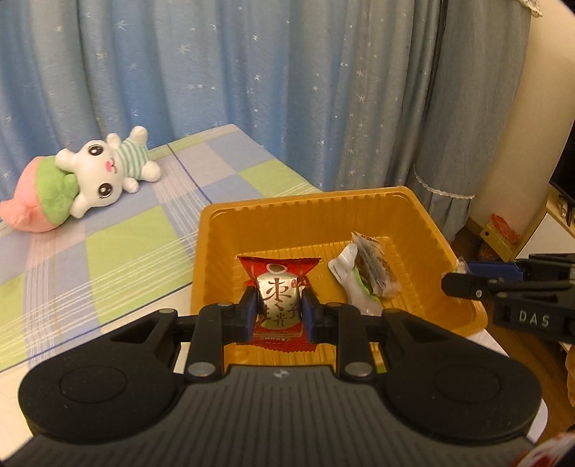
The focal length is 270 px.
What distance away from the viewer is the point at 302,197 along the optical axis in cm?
32.6

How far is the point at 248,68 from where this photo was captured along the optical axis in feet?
2.260

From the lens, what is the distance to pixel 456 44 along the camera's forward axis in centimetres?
67.4

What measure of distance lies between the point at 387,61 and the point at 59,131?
1.133 metres

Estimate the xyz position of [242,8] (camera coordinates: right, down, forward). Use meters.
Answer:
(-0.106, -0.603, 0.553)

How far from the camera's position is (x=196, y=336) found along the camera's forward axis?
7.6cm

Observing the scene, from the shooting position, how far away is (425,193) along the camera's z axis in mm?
1128

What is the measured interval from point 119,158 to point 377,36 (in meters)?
0.998

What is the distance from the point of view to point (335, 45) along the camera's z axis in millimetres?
738

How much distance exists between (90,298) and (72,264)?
0.086 meters

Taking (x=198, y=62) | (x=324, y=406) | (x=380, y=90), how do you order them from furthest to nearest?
(x=380, y=90), (x=198, y=62), (x=324, y=406)

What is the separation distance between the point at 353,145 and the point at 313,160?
1.137 ft

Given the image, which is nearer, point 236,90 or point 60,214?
point 60,214

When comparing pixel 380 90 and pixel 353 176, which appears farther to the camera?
pixel 353 176

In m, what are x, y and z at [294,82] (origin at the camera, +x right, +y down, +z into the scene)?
(0.043, -0.460, 0.763)

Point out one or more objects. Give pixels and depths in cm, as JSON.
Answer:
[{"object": "orange tray", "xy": [306, 207], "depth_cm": 32.4}, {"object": "checked tablecloth", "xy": [119, 247], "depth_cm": 35.3}, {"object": "plush rabbit toy", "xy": [82, 183], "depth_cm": 36.8}, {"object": "red snack packet", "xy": [278, 268], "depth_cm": 15.4}]

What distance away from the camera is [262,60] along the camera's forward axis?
0.686 metres

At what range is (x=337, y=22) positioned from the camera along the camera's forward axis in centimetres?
67.7
